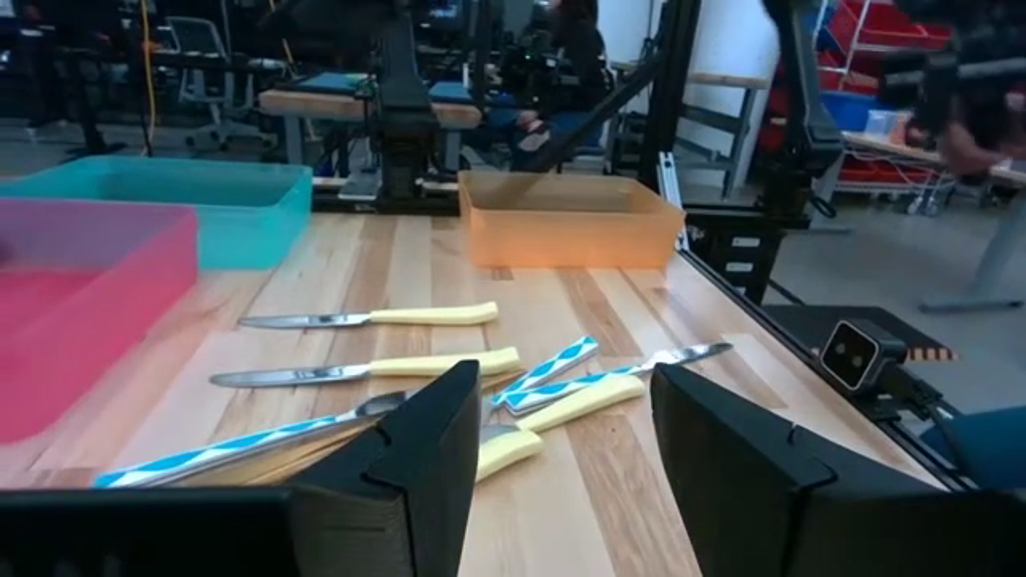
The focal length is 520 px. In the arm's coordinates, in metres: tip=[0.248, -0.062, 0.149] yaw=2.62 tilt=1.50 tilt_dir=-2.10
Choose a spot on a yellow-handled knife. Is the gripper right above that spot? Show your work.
Yellow-handled knife: pixel (457, 314)
Going straight down, the gripper lands: below the image
Offset right in the image: about -0.049 m
Offset up in the image: about 0.311 m
Image right, in the arm's axes = (cos(yaw), sin(yaw)) = (cos(2.62), sin(2.62)) = (-0.867, 0.498)
Image up, in the arm's axes = (-sin(yaw), cos(yaw)) = (-0.498, -0.867)
Move = offset right * image right + offset up * image up = -0.049 * (-0.867, 0.498) + 0.311 * (-0.498, -0.867) = (-0.112, -0.294) m
Target = tip + move = (0.248, -0.062) + (-0.112, -0.294) = (0.136, -0.356) m
Length of the move = sqrt((-0.112)^2 + (-0.294)^2) = 0.315 m
Lined up (within 0.02 m)? 0.315 >= 0.02, so no
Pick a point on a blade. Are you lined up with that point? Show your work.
Blade: pixel (300, 321)
Going straight down, the gripper lands: below the image
Offset right in the image: about -0.176 m
Offset up in the image: about 0.290 m
Image right, in the arm's axes = (cos(yaw), sin(yaw)) = (cos(2.62), sin(2.62)) = (-0.867, 0.498)
Image up, in the arm's axes = (-sin(yaw), cos(yaw)) = (-0.498, -0.867)
Move = offset right * image right + offset up * image up = -0.176 * (-0.867, 0.498) + 0.290 * (-0.498, -0.867) = (0.008, -0.339) m
Target = tip + move = (0.248, -0.062) + (0.008, -0.339) = (0.256, -0.401) m
Length of the move = sqrt(0.008^2 + (-0.339)^2) = 0.339 m
Lined up (within 0.02 m)? 0.339 >= 0.02, so no
